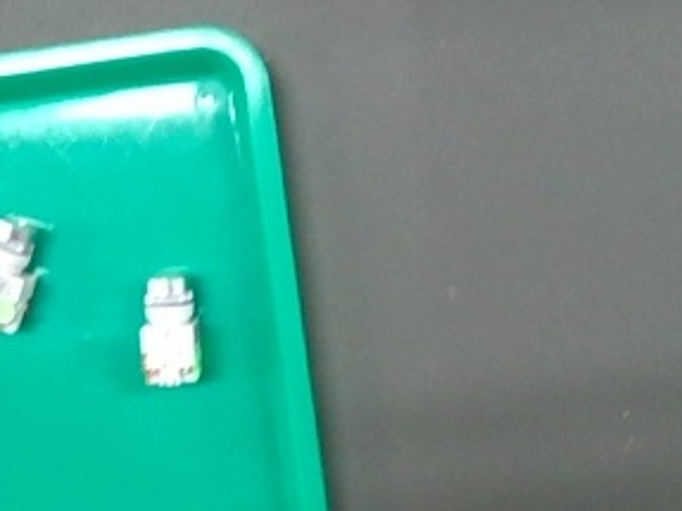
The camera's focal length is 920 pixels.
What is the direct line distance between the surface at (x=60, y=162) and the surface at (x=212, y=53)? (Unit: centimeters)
11.5 centimetres
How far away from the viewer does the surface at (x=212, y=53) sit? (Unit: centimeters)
52.1 centimetres
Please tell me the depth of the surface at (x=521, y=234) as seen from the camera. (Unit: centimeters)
56.4 centimetres
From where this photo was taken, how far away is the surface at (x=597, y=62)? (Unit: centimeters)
55.8 centimetres
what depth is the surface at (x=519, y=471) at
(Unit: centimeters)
57.5 centimetres
